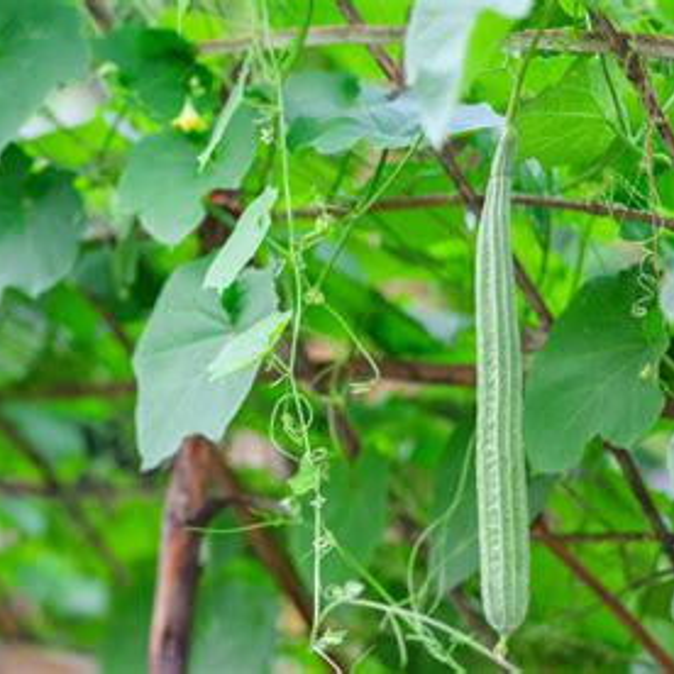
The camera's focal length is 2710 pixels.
1. distance from camera to the small young gourd at (499, 409)?
(a) 105 centimeters
(b) 164 centimeters
b
2. I wonder which is bigger, the small young gourd at (499, 409) or the green leaf at (374, 120).
(a) the small young gourd
(b) the green leaf
a
3. Distance from the green leaf at (374, 120) to the small young gourd at (499, 409)?
(a) 23 centimeters
(b) 38 centimeters
b
